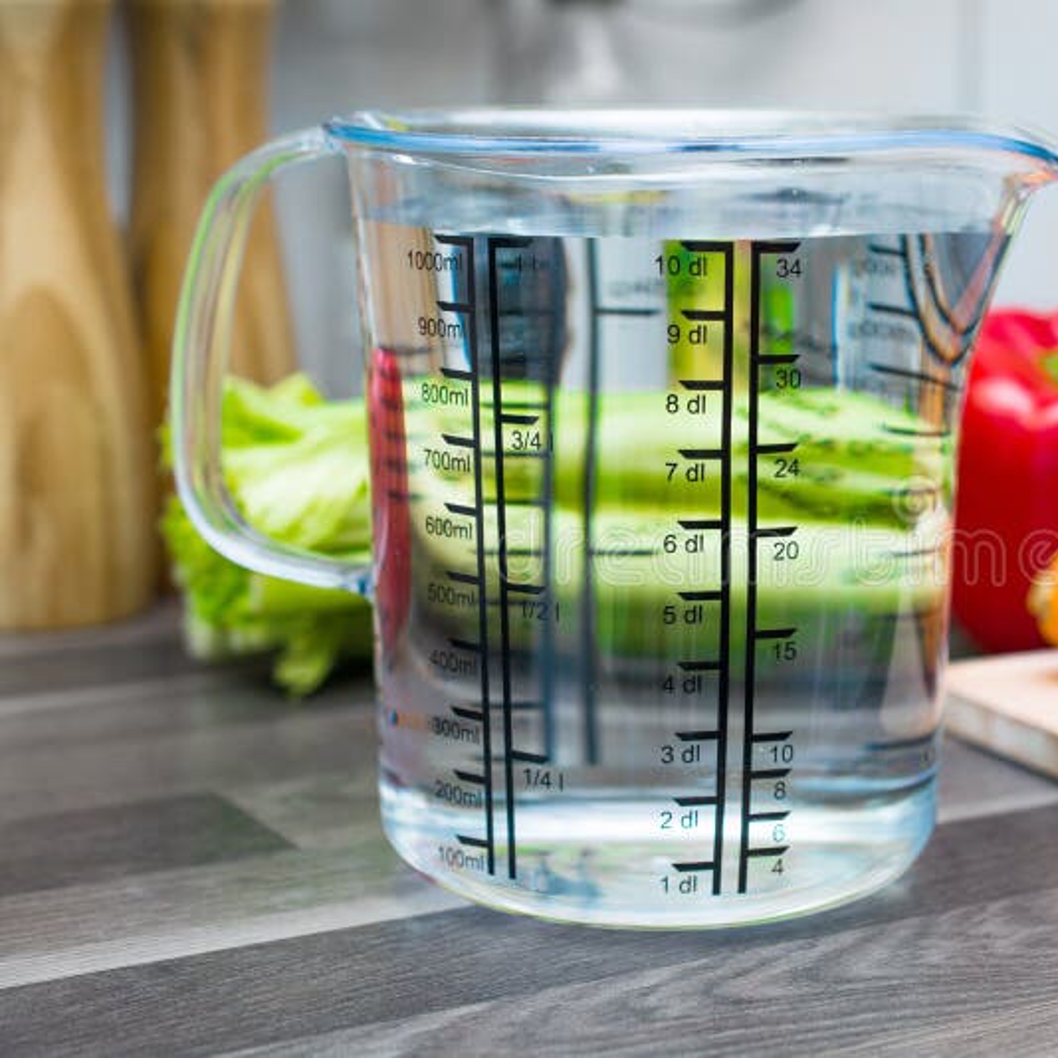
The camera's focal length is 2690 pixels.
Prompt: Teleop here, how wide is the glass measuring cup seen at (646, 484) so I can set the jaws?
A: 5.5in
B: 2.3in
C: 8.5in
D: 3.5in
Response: A: 5.5in

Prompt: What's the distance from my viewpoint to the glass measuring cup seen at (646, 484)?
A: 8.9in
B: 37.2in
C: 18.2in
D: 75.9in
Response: C: 18.2in

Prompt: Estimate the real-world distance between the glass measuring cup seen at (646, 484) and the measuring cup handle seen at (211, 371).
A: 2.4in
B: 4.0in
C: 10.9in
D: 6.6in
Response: B: 4.0in

